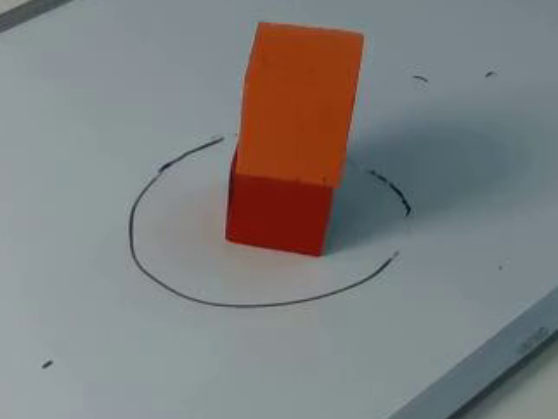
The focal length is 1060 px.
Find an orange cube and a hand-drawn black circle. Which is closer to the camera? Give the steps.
Orange cube: pixel (302, 75), depth ≈ 47.5 cm
Hand-drawn black circle: pixel (375, 274), depth ≈ 52.6 cm
Depths: 47.5 < 52.6
Answer: orange cube
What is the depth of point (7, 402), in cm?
47.4
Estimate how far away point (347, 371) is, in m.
0.487
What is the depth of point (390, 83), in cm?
63.0
